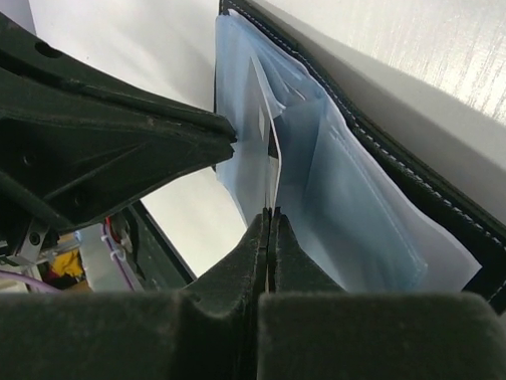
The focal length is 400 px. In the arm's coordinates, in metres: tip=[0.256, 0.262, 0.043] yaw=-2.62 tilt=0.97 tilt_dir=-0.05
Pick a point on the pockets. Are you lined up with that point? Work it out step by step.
Pockets: pixel (366, 218)
Spot straight below the gripper: (326, 199)
Offset right in the image: about 0.040 m
Offset up in the image: about 0.017 m (as if seen from straight overhead; perspective puts the point's pixel below the landing spot)
Image right, in the arm's axes = (cos(yaw), sin(yaw)) = (cos(-2.62), sin(-2.62)) = (-0.867, -0.498)
Image up, in the arm's axes = (-sin(yaw), cos(yaw)) = (0.498, -0.867)
Move = offset right * image right + offset up * image up = 0.040 * (-0.867, -0.498) + 0.017 * (0.498, -0.867) = (-0.026, -0.035) m
Goal = tip + move = (0.256, 0.262) + (-0.026, -0.035) = (0.230, 0.227) m
Length of the move = sqrt((-0.026)^2 + (-0.035)^2) = 0.044 m
Lined up (within 0.02 m)? 0.044 >= 0.02, so no
